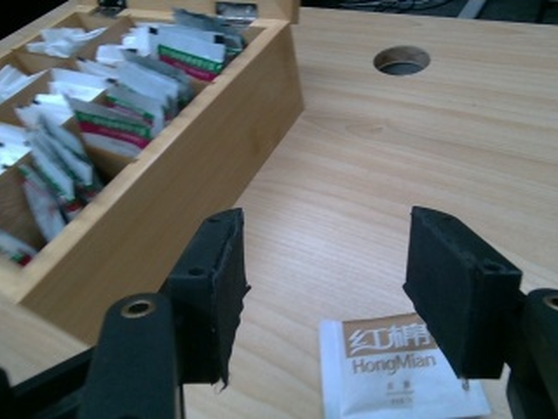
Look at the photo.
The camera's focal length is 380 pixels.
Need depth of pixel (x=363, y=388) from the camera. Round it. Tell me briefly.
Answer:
0.17 metres from the camera.
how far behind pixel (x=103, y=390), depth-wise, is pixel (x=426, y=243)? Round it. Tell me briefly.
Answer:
Estimated 0.04 metres.
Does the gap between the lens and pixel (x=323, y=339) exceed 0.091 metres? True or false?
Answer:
True
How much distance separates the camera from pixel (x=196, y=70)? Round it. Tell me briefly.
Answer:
Roughly 0.24 metres from the viewpoint.
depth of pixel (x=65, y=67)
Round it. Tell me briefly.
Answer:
Roughly 0.29 metres from the viewpoint.
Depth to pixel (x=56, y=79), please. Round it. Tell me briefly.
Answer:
It's about 0.27 metres away.
